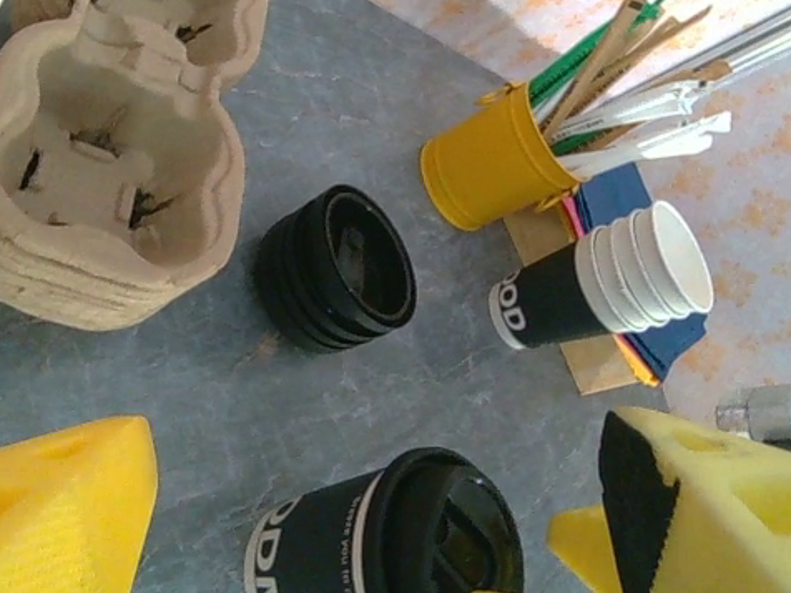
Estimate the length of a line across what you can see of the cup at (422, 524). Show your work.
True size ~ 12.7 cm
Edge pixels: (258, 524), (514, 524)
Size in pixels = 514 - 258 = 256 px
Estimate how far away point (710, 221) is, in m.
0.81
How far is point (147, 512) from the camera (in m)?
0.09
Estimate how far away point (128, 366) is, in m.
0.32
